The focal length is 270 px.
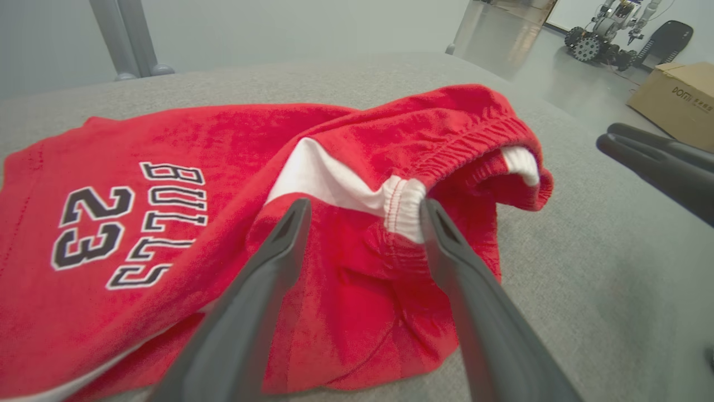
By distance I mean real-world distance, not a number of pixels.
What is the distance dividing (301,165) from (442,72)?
1.242 feet

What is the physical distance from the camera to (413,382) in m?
0.126

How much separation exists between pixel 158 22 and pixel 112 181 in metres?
0.526

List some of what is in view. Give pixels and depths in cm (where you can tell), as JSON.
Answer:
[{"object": "garment", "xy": [167, 223], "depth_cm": 11.6}, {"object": "cardboard box", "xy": [677, 103]}]

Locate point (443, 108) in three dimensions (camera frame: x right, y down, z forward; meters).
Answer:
(0.044, -0.043, 0.142)

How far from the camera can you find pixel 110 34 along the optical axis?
0.437 meters

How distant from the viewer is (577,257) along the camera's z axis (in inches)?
8.31

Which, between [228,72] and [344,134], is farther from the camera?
[228,72]

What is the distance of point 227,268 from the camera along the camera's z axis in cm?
10.9

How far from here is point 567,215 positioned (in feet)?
0.795

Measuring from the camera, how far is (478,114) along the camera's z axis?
13.7cm

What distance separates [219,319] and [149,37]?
2.061ft

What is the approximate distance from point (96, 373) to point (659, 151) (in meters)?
0.282

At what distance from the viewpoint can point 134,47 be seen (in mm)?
473

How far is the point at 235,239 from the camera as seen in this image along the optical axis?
11.2cm

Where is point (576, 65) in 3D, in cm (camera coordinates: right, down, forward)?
(185.1, -106.2, 225.9)

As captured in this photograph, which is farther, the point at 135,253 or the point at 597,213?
the point at 597,213

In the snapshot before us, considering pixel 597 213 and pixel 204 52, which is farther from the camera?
pixel 204 52
